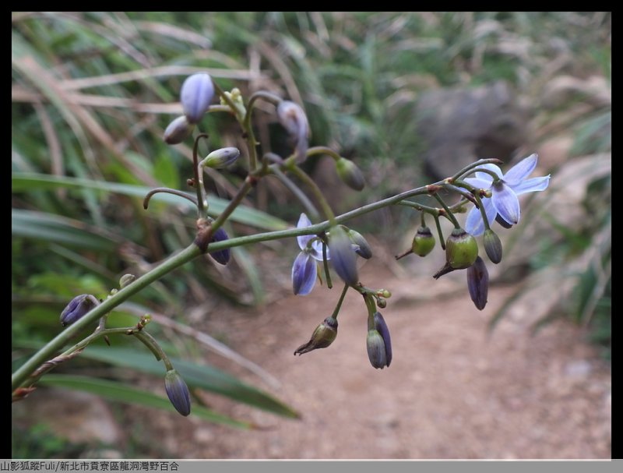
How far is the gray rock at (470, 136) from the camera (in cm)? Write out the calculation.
Edge pixels: (416, 138), (523, 113)
True span ~ 10.8 cm
Apparent span = sqrt((523 - 416)**2 + (138 - 113)**2) = 110 px
Focal length ~ 1060 px
Depth = focal length * true span / apparent span = 1060 * 10.8 / 110 = 104.1 cm
